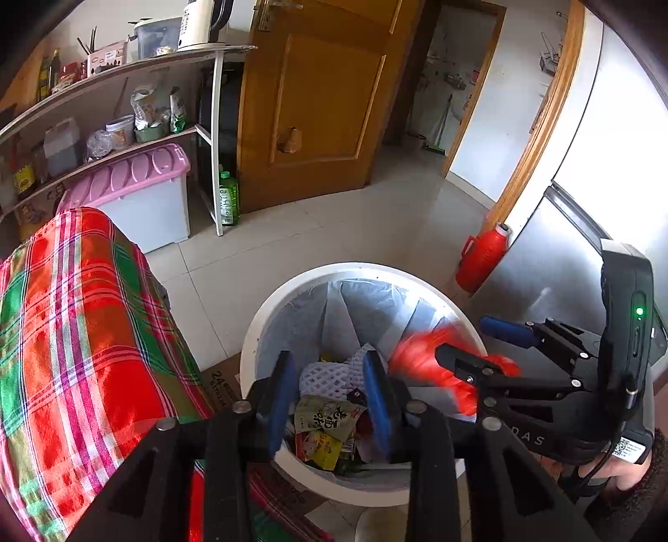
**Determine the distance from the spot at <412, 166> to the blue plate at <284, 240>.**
Can't see any blue plate

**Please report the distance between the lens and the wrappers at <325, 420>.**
0.276 meters

